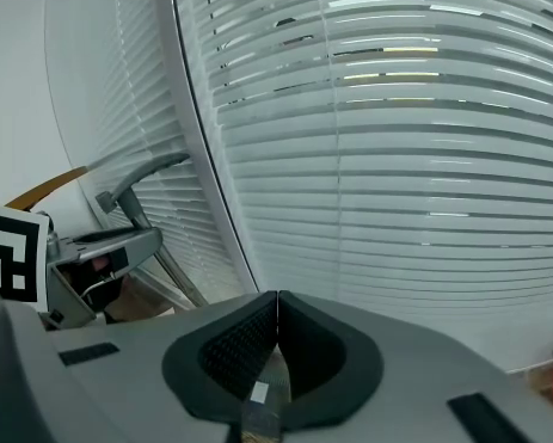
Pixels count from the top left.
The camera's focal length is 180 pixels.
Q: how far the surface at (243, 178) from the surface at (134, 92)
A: 27.2 centimeters
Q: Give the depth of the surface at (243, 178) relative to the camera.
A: 24.1 centimeters
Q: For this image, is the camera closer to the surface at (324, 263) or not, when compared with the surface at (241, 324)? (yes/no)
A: No
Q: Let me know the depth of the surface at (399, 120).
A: 13.2 centimeters
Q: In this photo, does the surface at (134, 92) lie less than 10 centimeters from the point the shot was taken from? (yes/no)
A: No
